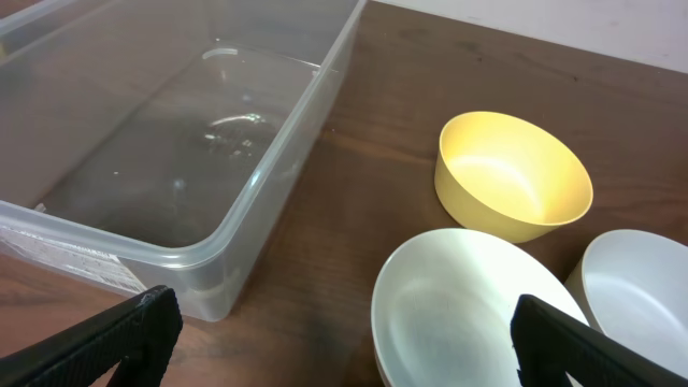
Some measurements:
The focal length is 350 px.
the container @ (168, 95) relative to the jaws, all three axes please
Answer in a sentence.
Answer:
The three-part move needed to put the fingertips on the container @ (168, 95) is 166mm to the left, 18mm up and 265mm forward.
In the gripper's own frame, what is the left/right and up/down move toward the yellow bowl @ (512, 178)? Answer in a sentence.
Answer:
To line the gripper up with the yellow bowl @ (512, 178) in its own frame, it should move 156mm to the right and 50mm down.
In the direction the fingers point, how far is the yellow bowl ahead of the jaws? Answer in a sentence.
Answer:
The fingertips would draw even with the yellow bowl after a forward move of 225mm.
